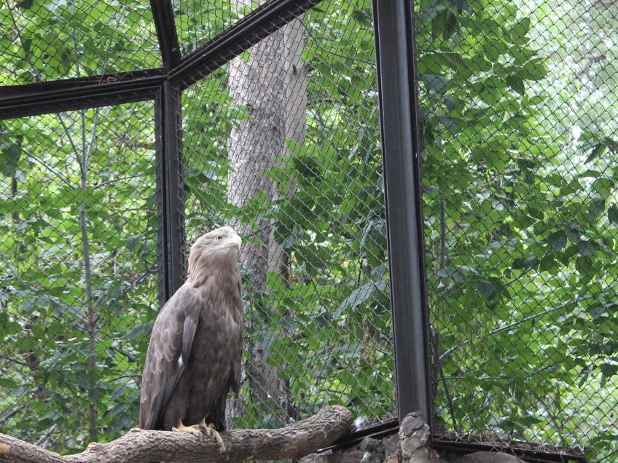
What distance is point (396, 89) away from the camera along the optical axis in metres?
6.77

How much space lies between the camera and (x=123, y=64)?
9.43 meters

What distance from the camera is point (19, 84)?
930 centimetres

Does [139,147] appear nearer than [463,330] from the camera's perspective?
No

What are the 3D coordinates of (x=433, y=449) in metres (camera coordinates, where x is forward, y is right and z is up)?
(6.47, 0.44, -0.77)

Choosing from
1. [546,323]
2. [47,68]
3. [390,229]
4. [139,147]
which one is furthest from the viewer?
[139,147]

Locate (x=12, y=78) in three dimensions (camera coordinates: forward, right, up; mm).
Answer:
(9442, -1540, 795)

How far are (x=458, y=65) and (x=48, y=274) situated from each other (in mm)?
4497

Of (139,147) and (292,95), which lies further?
(139,147)

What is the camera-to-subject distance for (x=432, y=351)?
6.81 meters

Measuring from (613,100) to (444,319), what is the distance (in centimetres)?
244

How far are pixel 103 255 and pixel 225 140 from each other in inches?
118

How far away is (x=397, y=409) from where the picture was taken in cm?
667

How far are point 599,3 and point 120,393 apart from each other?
14.3 feet

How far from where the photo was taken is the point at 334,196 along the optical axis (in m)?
7.68

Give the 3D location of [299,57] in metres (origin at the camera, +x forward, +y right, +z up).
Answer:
(8.66, -0.04, 0.82)

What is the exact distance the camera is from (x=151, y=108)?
10.6m

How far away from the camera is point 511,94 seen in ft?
28.8

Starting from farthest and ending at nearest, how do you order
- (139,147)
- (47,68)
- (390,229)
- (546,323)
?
(139,147) > (47,68) > (546,323) > (390,229)

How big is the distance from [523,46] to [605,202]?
0.78m

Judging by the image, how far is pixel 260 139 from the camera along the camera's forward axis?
9868mm

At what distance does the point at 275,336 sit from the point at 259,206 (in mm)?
654

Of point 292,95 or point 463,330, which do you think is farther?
point 292,95
